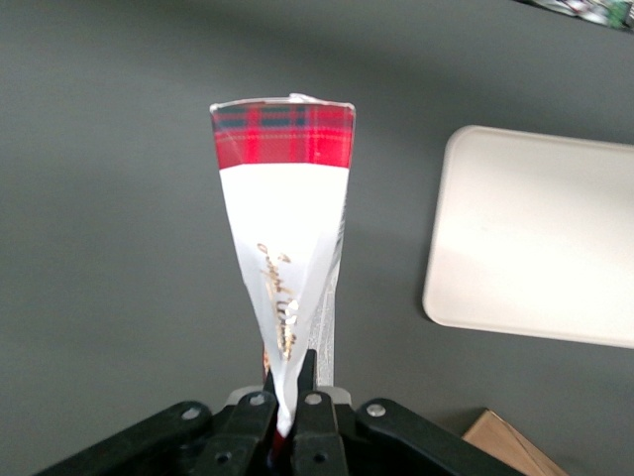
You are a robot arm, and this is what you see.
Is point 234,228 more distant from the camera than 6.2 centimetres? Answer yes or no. Yes
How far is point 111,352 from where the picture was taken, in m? About 0.54 metres from the camera.
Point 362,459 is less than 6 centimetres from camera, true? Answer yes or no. No
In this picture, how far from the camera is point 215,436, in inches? Its depth is about 4 inches.
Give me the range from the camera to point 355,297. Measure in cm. The camera is 53 centimetres from point 355,297.
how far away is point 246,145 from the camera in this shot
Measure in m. Its depth is about 0.12 metres.
